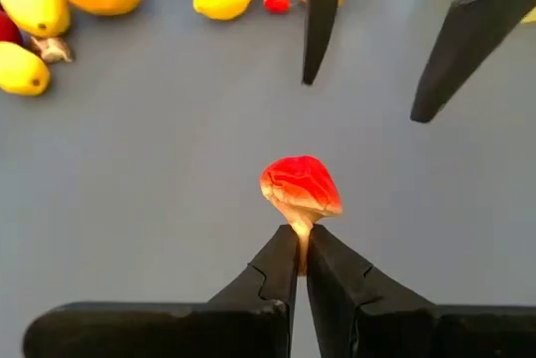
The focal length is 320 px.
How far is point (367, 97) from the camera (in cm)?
30.7
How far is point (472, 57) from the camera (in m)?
0.109
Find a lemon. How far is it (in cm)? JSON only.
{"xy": [16, 70], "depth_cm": 32.9}
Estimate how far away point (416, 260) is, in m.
0.246
